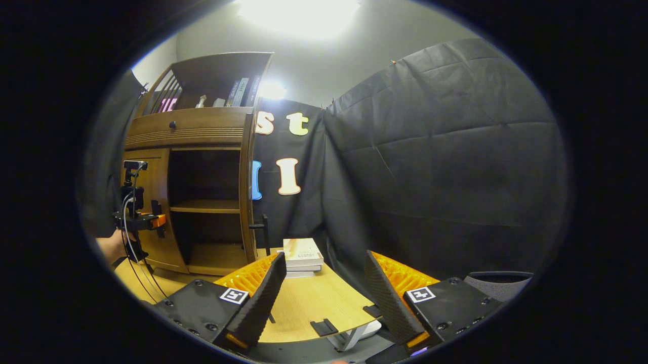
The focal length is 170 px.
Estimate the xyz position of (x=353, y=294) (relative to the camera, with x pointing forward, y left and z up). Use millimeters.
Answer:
(455, -100, -445)

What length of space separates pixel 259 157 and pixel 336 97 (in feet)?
3.430

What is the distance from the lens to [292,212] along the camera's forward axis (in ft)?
4.118

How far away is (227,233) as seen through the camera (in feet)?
2.380

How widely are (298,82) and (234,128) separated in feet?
4.456

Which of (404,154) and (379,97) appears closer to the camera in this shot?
(404,154)

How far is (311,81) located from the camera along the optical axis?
138.6 centimetres

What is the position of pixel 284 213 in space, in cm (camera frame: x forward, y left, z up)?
(121.8, 31.5, -24.0)

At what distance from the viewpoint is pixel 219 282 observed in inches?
2.77

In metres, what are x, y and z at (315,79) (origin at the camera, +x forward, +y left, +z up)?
(1.389, 0.109, 1.298)

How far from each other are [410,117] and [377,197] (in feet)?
1.503

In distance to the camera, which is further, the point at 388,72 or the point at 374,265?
the point at 388,72

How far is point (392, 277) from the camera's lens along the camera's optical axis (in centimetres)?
8.7

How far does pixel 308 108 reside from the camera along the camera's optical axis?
137.4cm

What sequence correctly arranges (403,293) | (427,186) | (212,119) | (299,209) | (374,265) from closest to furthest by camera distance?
(403,293) → (374,265) → (212,119) → (427,186) → (299,209)

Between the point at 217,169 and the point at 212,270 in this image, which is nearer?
the point at 212,270

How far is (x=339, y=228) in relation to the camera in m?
1.065

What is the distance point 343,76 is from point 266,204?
1679mm

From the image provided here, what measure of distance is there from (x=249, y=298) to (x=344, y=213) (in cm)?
100.3

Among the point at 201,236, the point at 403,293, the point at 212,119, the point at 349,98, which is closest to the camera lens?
the point at 403,293

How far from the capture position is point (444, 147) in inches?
17.28

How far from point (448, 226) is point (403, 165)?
0.334 metres

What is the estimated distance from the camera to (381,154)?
74.1 centimetres
